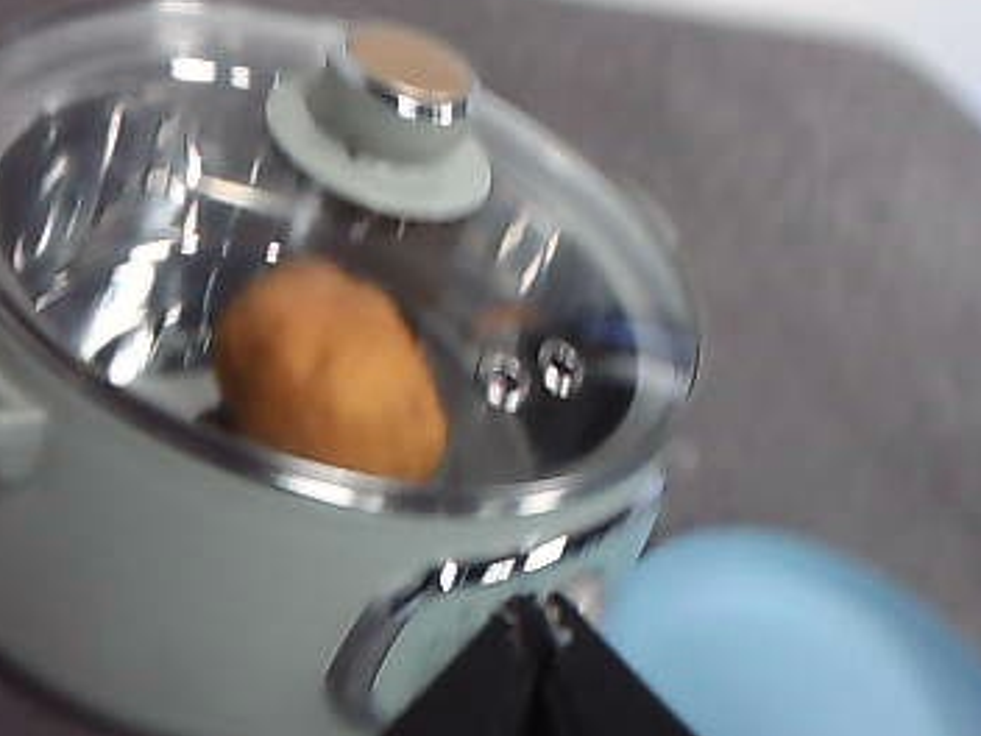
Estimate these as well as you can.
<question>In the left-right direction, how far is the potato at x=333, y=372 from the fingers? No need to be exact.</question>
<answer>Around 6 cm to the left.</answer>
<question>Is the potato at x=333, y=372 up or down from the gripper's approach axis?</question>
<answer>Move the gripper down.</answer>
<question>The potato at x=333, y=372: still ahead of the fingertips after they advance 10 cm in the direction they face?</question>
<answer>yep</answer>
